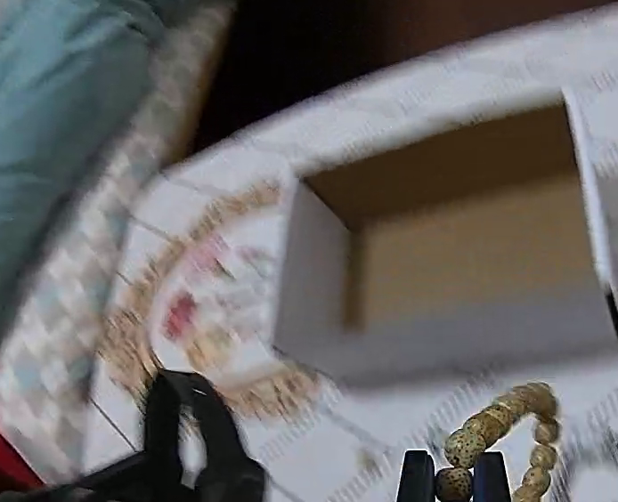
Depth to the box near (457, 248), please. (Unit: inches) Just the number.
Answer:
13.2
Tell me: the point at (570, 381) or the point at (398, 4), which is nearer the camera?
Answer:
point at (570, 381)
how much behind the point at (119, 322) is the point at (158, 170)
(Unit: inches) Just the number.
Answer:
7.2
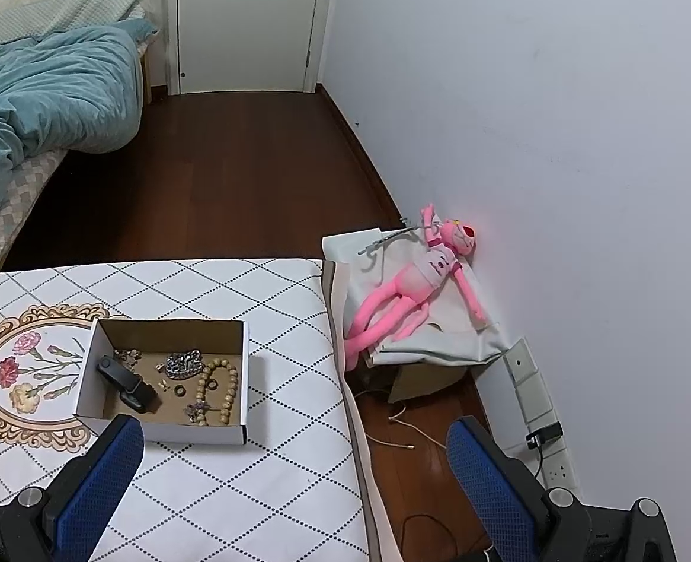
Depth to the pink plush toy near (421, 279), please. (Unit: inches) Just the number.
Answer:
34.4
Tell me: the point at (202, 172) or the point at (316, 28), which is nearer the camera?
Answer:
point at (202, 172)
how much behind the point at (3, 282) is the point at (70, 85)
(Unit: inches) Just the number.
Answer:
14.5
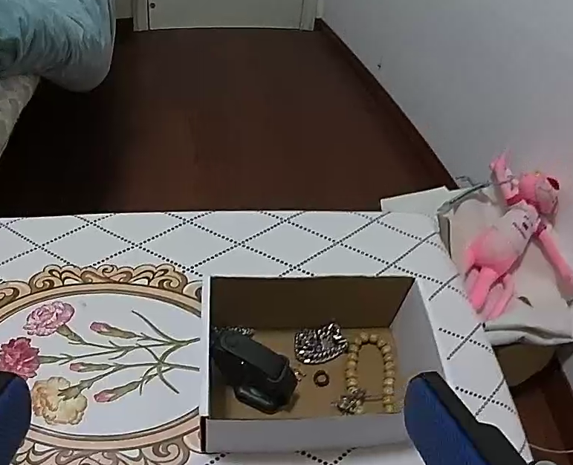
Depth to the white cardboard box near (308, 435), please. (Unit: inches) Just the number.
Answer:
11.7
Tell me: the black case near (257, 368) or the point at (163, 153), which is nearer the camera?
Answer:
black case near (257, 368)
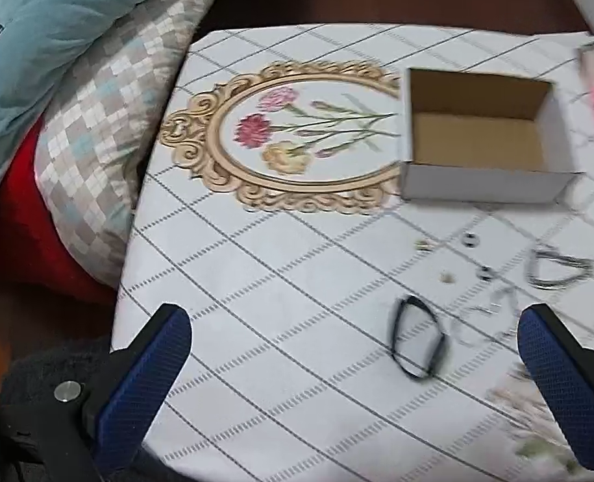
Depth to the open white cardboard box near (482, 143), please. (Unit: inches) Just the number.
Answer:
16.3
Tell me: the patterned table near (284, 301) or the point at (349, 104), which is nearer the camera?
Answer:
patterned table near (284, 301)
